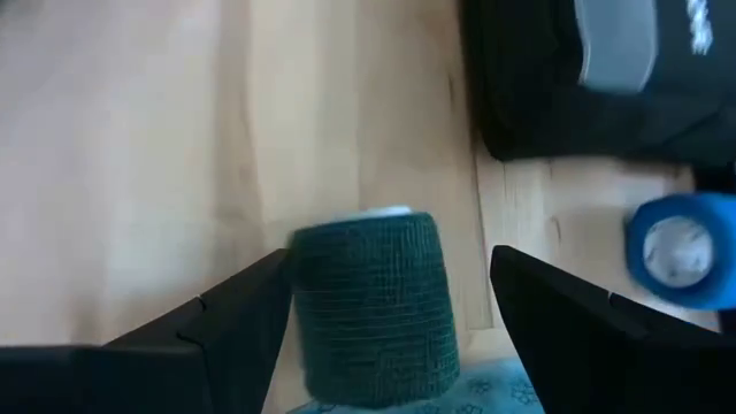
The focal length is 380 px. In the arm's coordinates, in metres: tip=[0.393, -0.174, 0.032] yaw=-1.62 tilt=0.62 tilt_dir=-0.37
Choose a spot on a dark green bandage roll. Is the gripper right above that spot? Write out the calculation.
Dark green bandage roll: pixel (374, 292)
Going straight down, the gripper lands at: (403, 268)
Offset right in the image ≈ -0.010 m
Offset up in the image ≈ -0.007 m
Image right, in the arm's axes = (cos(yaw), sin(yaw)) = (cos(-1.62), sin(-1.62)) = (-0.049, -0.999)
Image up, in the arm's axes = (-sin(yaw), cos(yaw)) = (0.999, -0.049)
Move = offset right · image right + offset up · image up = -0.010 · (-0.049, -0.999) + (-0.007) · (0.999, -0.049) = (-0.007, 0.010) m
Target = tip + move = (0.393, -0.174) + (-0.007, 0.010) = (0.386, -0.164) m
Distance to move = √((-0.007)² + 0.010²) = 0.012 m
Lined up (within 0.02 m)? 0.012 < 0.02, so yes
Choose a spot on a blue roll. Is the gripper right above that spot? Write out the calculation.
Blue roll: pixel (675, 250)
Going straight down, the gripper lands at: (403, 268)
Offset right in the image ≈ 0.126 m
Offset up in the image ≈ 0.010 m
Image right, in the arm's axes = (cos(yaw), sin(yaw)) = (cos(-1.62), sin(-1.62)) = (-0.049, -0.999)
Image up, in the arm's axes = (-sin(yaw), cos(yaw)) = (0.999, -0.049)
Move = offset right · image right + offset up · image up = 0.126 · (-0.049, -0.999) + 0.010 · (0.999, -0.049) = (0.004, -0.126) m
Target = tip + move = (0.393, -0.174) + (0.004, -0.126) = (0.397, -0.300) m
Distance to move = √(0.004² + (-0.126)²) = 0.126 m
Lined up (within 0.02 m)? 0.126 ≥ 0.02, so no
